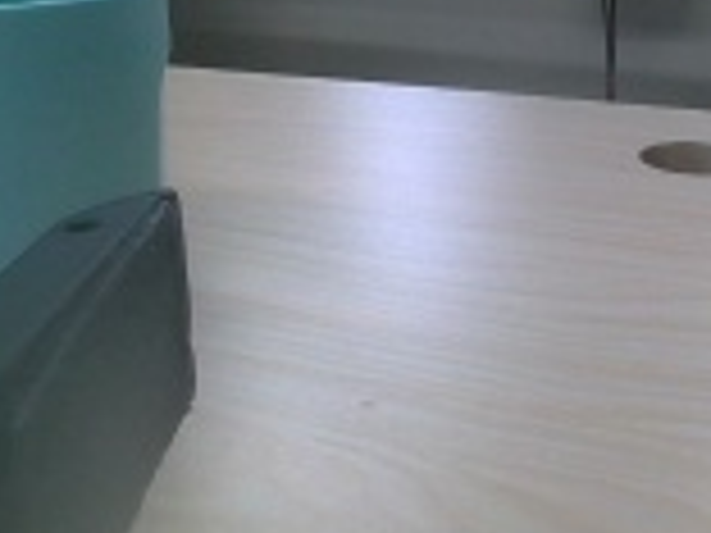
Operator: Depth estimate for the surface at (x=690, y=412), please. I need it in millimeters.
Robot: 243mm.
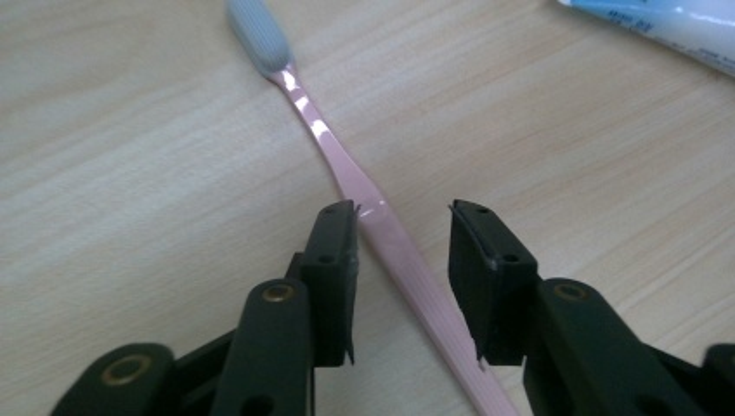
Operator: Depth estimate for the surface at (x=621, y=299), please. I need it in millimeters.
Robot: 153mm.
